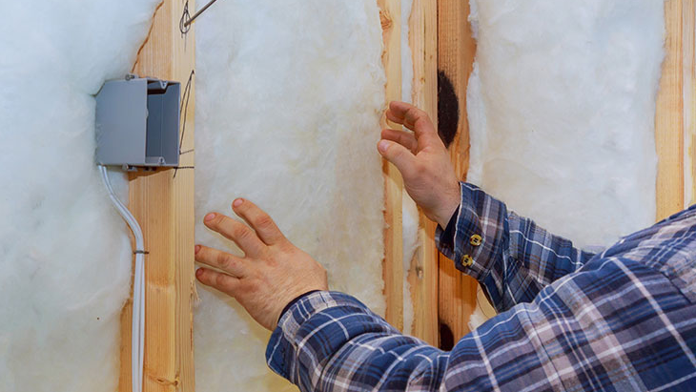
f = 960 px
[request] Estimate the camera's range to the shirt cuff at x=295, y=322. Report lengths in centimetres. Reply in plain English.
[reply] Depth: 90.6 cm.
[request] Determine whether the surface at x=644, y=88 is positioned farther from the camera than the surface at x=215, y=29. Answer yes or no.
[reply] yes
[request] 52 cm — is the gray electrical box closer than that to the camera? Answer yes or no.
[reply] no
